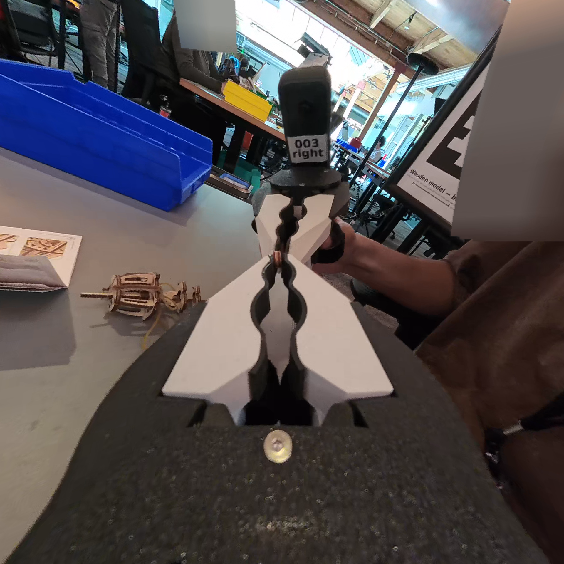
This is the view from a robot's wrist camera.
### Which of the two, pixel (235, 84) or pixel (550, 532), is further from the camera? Answer in a sentence.
The farther one is pixel (235, 84).

### I need to know which of pixel (414, 393) and pixel (134, 62) is farther from the camera. Answer in a sentence.
Pixel (134, 62) is the farther one.

### Figure out whether pixel (62, 66) or pixel (134, 208) is nearer the camera. Answer in a sentence.
Pixel (134, 208) is nearer the lens.

### Can you tell if pixel (217, 89) is more than 3.4 meters away from the camera? Return a boolean.
False

